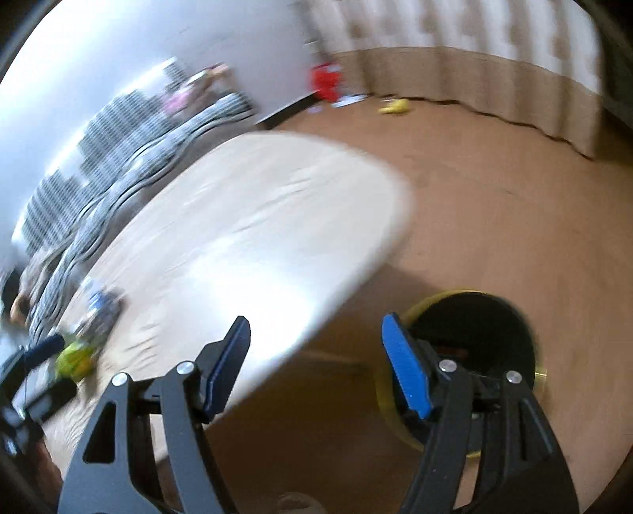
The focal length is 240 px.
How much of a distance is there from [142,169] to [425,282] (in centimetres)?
106.0

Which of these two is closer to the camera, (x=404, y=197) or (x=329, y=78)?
(x=404, y=197)

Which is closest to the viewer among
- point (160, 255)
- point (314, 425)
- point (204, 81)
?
point (160, 255)

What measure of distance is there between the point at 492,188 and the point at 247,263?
913 mm

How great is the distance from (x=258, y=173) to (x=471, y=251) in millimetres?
617

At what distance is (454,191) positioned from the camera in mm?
764

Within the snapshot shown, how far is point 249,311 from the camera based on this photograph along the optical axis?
185 mm

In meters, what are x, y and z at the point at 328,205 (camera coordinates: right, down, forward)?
(0.010, -0.051, 0.228)

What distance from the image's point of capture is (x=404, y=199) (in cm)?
20.2

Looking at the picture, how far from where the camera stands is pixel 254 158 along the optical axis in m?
0.362

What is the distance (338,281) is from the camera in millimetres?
175

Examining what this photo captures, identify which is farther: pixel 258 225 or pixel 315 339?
pixel 258 225

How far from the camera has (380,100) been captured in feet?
4.845

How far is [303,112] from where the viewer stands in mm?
1763

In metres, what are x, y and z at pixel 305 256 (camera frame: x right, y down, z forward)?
(-0.010, -0.002, 0.199)

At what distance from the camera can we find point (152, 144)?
986 millimetres

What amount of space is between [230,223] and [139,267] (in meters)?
0.186

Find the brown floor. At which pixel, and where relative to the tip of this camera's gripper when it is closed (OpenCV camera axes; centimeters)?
(494,206), offset (61.2, -22.0, 53.6)
